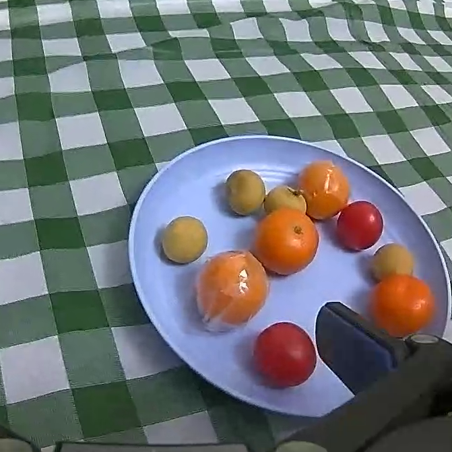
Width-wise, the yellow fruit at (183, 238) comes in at 26 millimeters.
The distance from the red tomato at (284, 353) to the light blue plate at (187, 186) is 129 millimeters.
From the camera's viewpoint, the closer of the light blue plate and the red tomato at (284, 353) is the red tomato.
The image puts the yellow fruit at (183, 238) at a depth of 283 millimeters.
